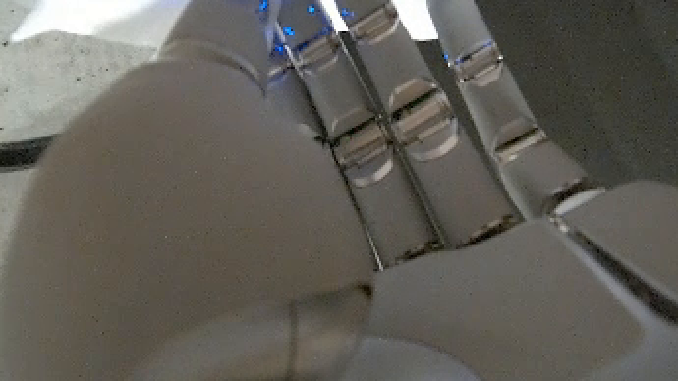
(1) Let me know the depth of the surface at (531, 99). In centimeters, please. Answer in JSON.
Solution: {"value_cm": 51.0}
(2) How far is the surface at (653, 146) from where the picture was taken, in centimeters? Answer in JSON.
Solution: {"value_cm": 44.4}
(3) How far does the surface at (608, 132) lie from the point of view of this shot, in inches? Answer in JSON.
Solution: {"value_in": 18.5}
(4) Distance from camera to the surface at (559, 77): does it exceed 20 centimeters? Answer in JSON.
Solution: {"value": true}
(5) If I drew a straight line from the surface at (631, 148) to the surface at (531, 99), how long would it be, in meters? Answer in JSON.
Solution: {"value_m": 0.117}
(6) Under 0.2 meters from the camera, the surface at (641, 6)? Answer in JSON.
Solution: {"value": false}
